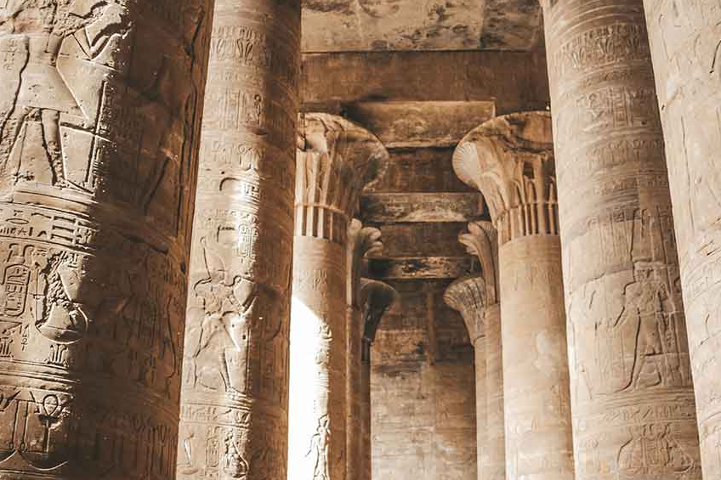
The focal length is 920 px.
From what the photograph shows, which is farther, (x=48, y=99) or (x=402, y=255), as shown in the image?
(x=402, y=255)

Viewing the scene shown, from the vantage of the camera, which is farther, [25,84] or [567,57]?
[567,57]

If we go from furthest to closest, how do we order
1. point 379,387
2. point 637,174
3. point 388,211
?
point 379,387 → point 388,211 → point 637,174

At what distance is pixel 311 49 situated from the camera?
46.5ft

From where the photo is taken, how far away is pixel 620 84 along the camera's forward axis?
676cm

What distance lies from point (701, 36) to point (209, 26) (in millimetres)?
2149

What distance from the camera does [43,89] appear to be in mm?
3277

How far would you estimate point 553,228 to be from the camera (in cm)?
1258

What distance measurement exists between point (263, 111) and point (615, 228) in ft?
9.63

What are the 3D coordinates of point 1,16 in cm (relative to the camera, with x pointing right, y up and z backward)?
(-129, 80, -340)

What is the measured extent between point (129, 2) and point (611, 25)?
4.61m

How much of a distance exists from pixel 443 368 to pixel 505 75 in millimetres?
11392

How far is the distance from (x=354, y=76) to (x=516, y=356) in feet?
17.0

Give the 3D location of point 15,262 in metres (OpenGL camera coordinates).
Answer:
(-1.09, -0.07, -2.98)

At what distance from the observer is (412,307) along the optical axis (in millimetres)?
23993

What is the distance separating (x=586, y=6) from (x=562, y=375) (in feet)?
17.5

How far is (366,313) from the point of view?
66.4 ft

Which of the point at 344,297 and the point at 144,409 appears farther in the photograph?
the point at 344,297

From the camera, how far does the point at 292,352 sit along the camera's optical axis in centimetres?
1195

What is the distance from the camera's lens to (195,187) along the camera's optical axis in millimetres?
3902

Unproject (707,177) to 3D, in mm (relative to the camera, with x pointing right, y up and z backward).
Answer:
(1367, 245, -3539)

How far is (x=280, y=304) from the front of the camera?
7014 mm

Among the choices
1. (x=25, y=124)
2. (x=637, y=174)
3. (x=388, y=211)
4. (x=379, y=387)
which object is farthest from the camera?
(x=379, y=387)
